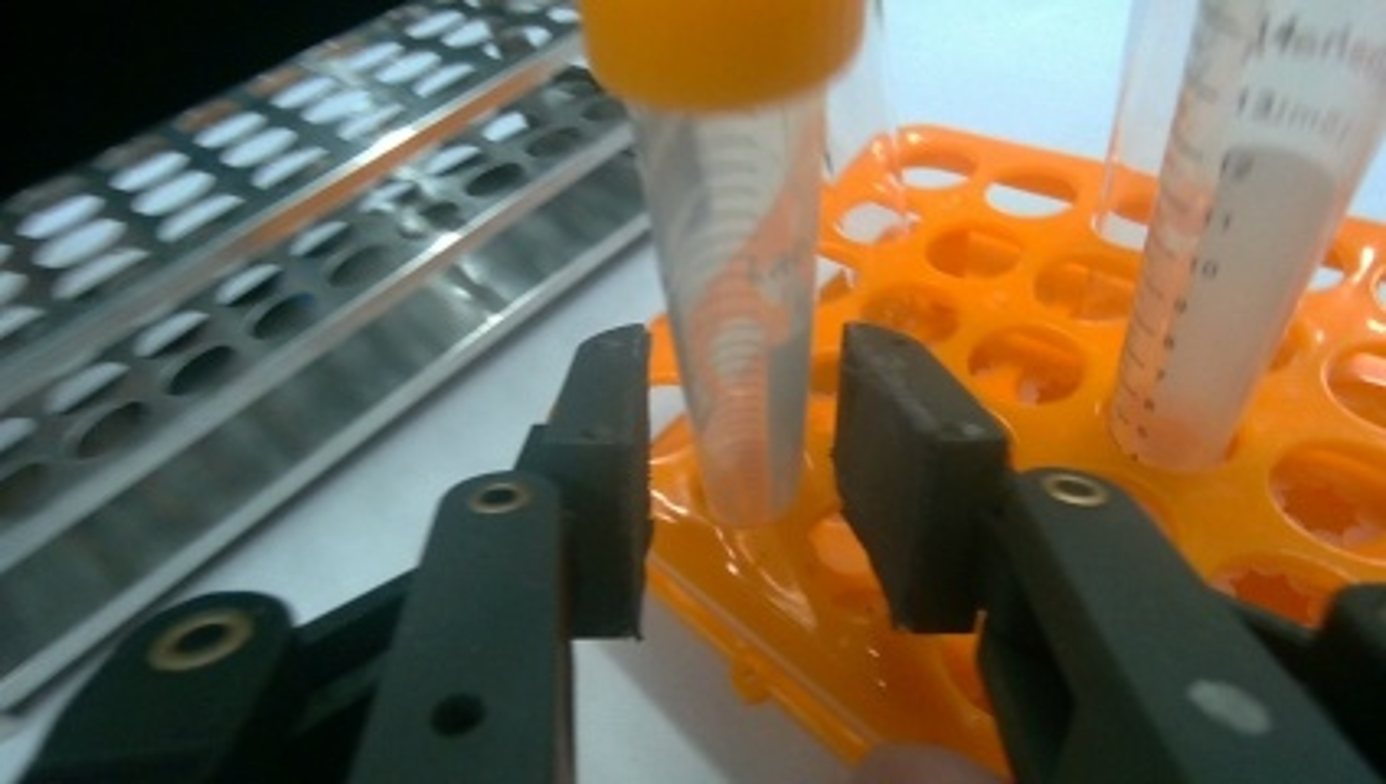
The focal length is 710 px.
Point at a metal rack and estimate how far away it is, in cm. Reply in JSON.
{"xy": [429, 129], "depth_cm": 17.4}
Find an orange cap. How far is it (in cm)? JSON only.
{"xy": [694, 57], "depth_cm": 4.9}
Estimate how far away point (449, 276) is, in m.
0.210
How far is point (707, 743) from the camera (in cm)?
13.4
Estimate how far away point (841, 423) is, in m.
0.093
